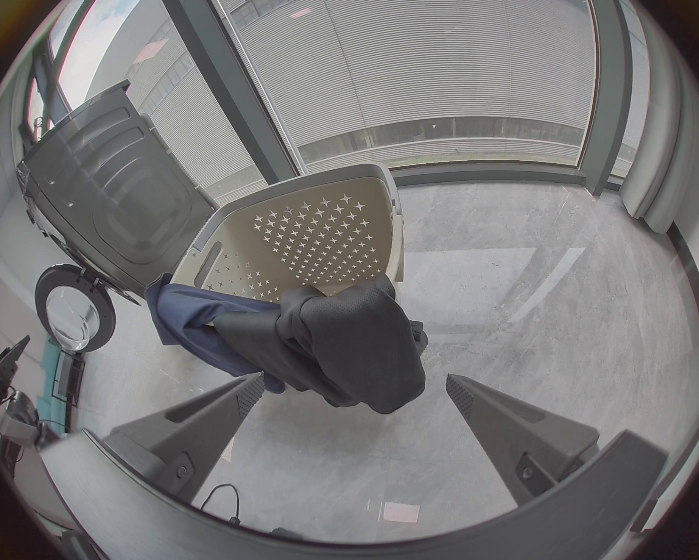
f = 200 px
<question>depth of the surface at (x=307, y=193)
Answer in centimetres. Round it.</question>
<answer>33</answer>
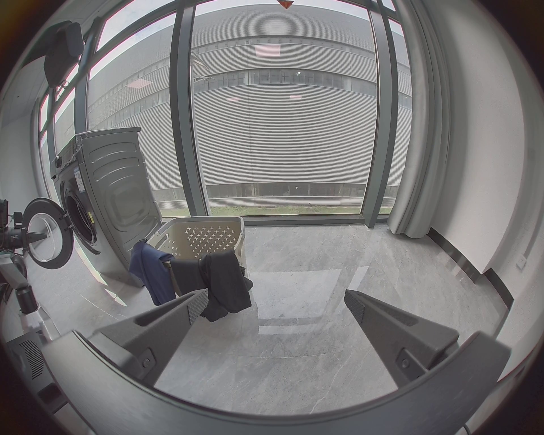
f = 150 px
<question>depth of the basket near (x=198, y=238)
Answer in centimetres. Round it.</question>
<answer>68</answer>
